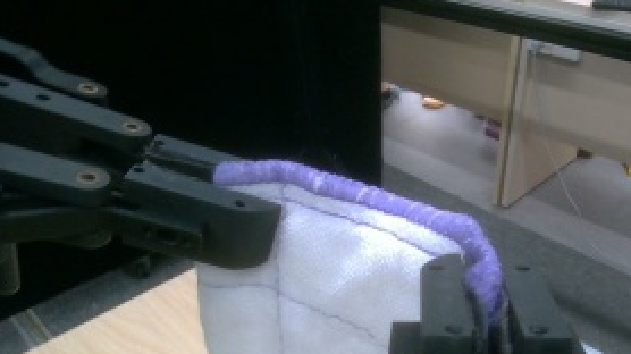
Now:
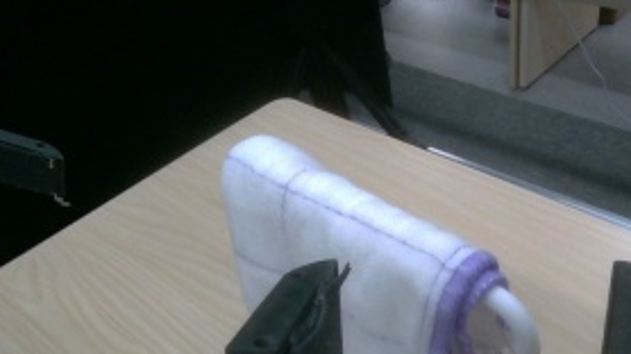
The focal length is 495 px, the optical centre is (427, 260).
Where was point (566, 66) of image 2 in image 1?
[545, 191]
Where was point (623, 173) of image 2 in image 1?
[591, 302]
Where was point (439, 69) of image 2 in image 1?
[427, 177]
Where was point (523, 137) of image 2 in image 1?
[500, 254]
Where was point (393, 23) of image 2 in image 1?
[391, 128]
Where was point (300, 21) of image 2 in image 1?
[306, 125]
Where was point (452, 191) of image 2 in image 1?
hidden
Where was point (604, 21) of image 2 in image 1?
[582, 155]
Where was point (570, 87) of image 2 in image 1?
[548, 211]
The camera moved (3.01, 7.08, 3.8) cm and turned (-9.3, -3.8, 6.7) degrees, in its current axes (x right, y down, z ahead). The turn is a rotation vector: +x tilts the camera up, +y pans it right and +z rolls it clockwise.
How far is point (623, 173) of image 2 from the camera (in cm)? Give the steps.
Same point in image 1: (591, 302)
Lens distortion: small
Without the rotation = (591, 302) rotated by (9.3, 3.8, -6.7) degrees = (628, 200)
Shift in y = 200 - 173 = 27 px
Pixels from centre = 200 - 260 = -60 px
Depth = (focal length · move down - pixels from centre · move ahead) / shift = (495 · 7.08 - (-60) · 3.8) / 27 = (3504.6 - (-228)) / 27 = 3732.6 / 27 = 138.2 cm
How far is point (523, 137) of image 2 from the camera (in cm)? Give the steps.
Same point in image 1: (500, 254)
Lens distortion: small
Without the rotation = (500, 254) rotated by (9.3, 3.8, -6.7) degrees = (529, 162)
Shift in y = 162 - 137 = 25 px
Pixels from centre = 162 - 260 = -98 px
Depth = (focal length · move down - pixels from centre · move ahead) / shift = (495 · 7.08 - (-98) · 3.8) / 25 = (3504.6 - (-372.4)) / 25 = 3877 / 25 = 155.1 cm
